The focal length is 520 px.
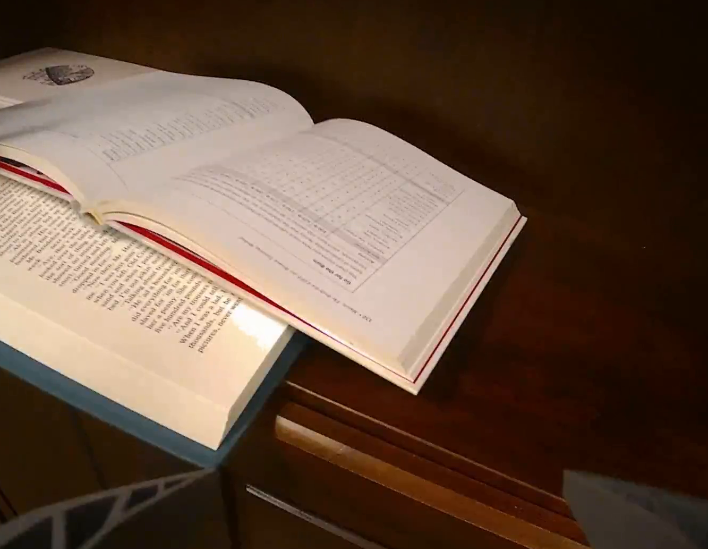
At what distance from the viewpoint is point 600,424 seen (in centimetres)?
25.3

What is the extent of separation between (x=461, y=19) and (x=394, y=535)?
37.1cm

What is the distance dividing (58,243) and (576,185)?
0.38m

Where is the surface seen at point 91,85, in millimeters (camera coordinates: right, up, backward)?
(-254, 185, -502)

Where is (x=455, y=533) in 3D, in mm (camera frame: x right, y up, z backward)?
(47, -122, -228)

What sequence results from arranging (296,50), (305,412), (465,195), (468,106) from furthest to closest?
(296,50) > (468,106) > (465,195) > (305,412)

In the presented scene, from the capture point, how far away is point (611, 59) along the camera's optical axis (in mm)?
364

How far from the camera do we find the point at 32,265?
10.90 inches

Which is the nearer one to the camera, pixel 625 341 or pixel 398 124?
pixel 625 341

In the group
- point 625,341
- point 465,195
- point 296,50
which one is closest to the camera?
point 625,341

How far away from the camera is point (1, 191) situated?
316 mm

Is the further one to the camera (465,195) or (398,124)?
(398,124)

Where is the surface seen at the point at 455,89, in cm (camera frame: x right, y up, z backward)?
(8.2, 15.4, -42.9)

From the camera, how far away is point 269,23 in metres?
0.48

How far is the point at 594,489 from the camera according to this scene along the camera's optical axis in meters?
0.09

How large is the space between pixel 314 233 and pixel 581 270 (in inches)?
8.36

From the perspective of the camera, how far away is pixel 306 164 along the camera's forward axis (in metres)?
0.35

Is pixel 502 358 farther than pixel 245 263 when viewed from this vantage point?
Yes

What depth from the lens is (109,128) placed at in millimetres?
343

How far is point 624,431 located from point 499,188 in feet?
0.84

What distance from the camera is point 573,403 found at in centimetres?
26.3

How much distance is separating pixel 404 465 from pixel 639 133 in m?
0.31

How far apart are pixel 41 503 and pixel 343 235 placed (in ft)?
1.72
